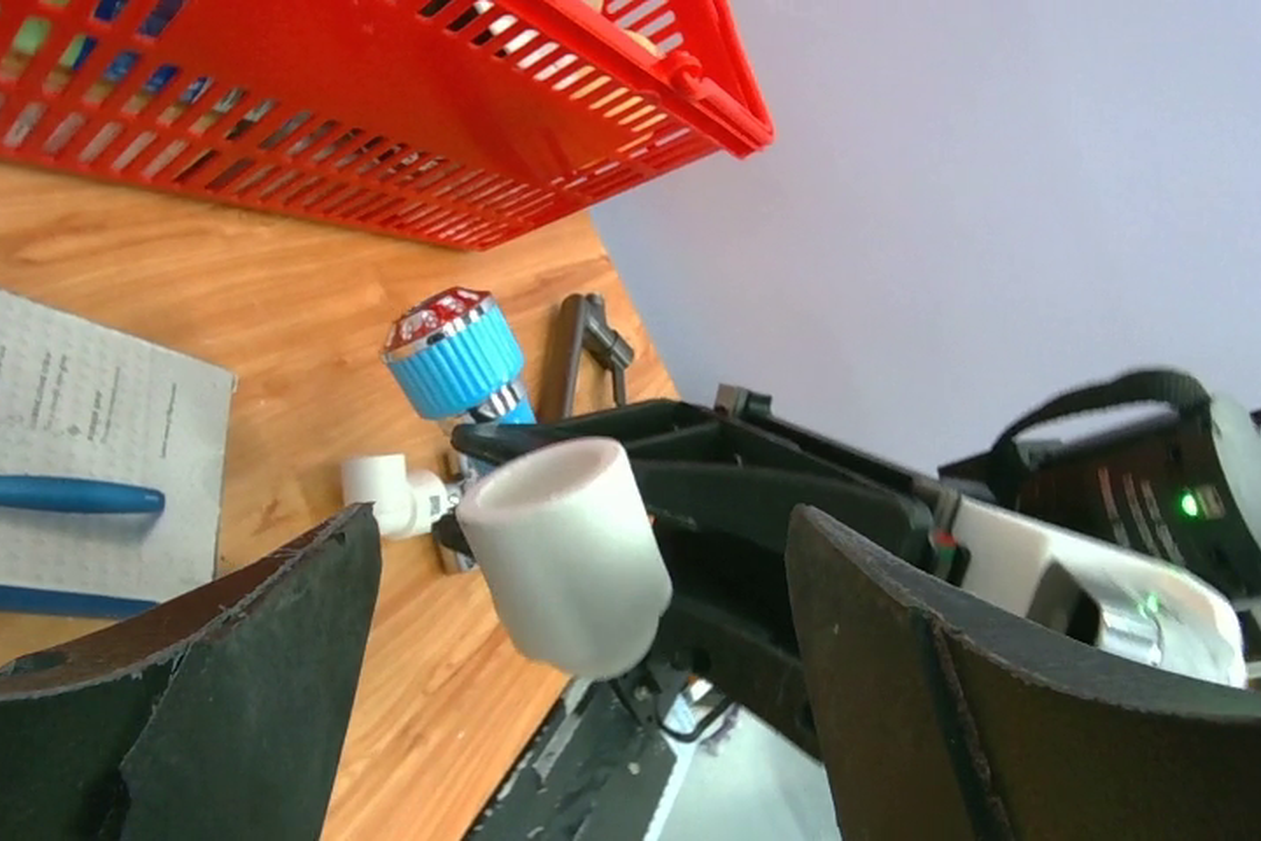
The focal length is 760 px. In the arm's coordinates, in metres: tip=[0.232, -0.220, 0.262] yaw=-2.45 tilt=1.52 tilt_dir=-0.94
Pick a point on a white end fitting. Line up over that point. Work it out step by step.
White end fitting: pixel (408, 498)
Where the gripper would land: (65, 716)
Offset right in the image: about 0.113 m
Offset up in the image: about 0.130 m
Image right, in the arm's axes = (cos(yaw), sin(yaw)) = (cos(-2.45), sin(-2.45)) = (-0.770, -0.638)
Image up, in the arm's axes = (-sin(yaw), cos(yaw)) = (0.638, -0.770)
Move = offset right * image right + offset up * image up = 0.113 * (-0.770, -0.638) + 0.130 * (0.638, -0.770) = (-0.004, -0.172) m
New position = tip + move = (0.232, -0.220) + (-0.004, -0.172) = (0.228, -0.392) m
Distance to move = sqrt((-0.004)^2 + (-0.172)^2) = 0.172 m
Lined up before the move (within 0.02 m)? 0.172 >= 0.02, so no
